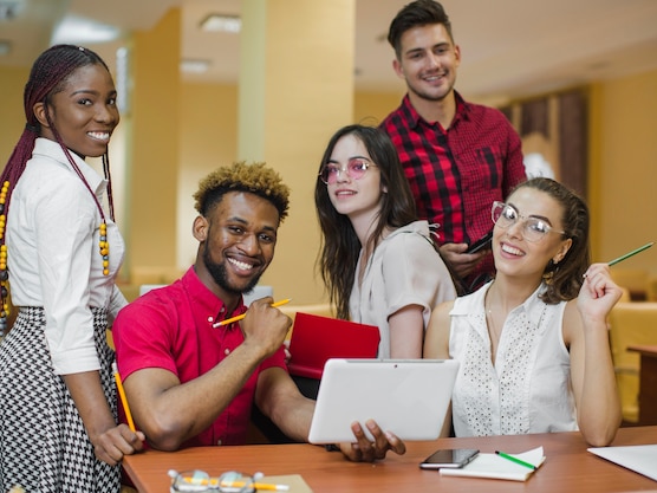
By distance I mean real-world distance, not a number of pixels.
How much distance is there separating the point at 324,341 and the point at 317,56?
8.18 ft

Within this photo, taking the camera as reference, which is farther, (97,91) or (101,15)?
(101,15)

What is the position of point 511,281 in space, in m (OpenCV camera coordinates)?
(0.53, 0.10, 2.51)

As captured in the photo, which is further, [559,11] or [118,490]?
[559,11]

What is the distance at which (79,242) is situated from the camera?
6.72 feet

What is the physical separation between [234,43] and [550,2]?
404cm

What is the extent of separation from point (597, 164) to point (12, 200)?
1055cm

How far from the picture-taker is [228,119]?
1403 cm

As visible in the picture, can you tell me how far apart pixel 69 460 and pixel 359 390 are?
74cm

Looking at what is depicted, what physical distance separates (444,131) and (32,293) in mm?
1714

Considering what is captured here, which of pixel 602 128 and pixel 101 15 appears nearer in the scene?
pixel 101 15

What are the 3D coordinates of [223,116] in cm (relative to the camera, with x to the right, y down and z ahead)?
(-169, -210, 1404)

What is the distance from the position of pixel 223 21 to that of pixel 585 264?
7431mm

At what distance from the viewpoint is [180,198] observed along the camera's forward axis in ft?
46.1

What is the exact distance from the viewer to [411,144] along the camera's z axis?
10.6ft

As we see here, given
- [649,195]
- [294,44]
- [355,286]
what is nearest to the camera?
[355,286]

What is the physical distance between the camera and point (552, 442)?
2144mm

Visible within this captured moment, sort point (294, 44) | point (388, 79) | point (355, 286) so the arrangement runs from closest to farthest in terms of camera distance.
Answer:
point (355, 286) < point (294, 44) < point (388, 79)

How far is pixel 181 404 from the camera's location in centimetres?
194

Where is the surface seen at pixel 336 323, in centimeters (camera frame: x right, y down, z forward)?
(2, 22, 244)

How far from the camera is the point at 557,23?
9818 millimetres

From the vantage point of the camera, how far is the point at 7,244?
7.10ft

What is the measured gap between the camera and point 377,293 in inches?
108
